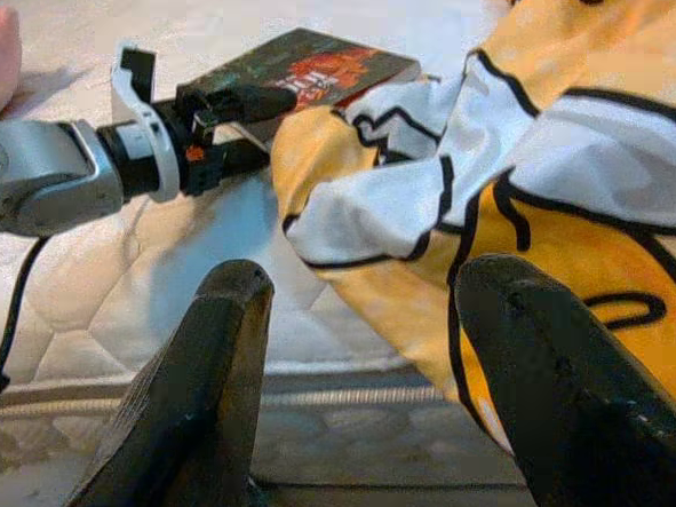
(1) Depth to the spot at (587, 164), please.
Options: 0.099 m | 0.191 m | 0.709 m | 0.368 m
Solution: 0.191 m
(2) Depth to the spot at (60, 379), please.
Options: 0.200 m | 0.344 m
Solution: 0.344 m
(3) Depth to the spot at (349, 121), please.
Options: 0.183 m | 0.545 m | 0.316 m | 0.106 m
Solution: 0.316 m
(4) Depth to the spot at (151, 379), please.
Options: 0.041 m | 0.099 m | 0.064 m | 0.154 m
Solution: 0.064 m
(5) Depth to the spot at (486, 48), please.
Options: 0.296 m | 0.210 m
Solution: 0.296 m
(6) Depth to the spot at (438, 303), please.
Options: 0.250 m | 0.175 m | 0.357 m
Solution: 0.250 m
